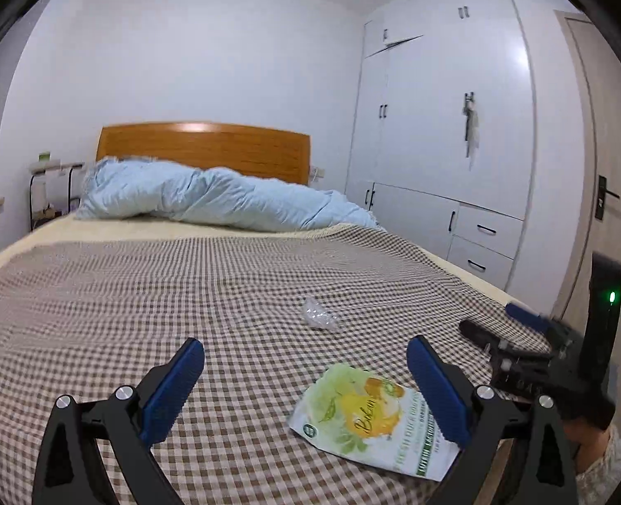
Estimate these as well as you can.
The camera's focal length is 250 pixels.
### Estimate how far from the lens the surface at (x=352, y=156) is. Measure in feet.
7.6

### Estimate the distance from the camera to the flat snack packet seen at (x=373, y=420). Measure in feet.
0.7

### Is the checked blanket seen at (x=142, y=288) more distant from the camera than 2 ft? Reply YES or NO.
NO

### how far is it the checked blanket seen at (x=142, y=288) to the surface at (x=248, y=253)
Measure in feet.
1.1

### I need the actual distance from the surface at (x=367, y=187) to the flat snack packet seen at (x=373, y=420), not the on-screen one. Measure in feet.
7.0

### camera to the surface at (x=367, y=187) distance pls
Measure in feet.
7.0

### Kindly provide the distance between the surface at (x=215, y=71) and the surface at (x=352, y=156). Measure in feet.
4.9

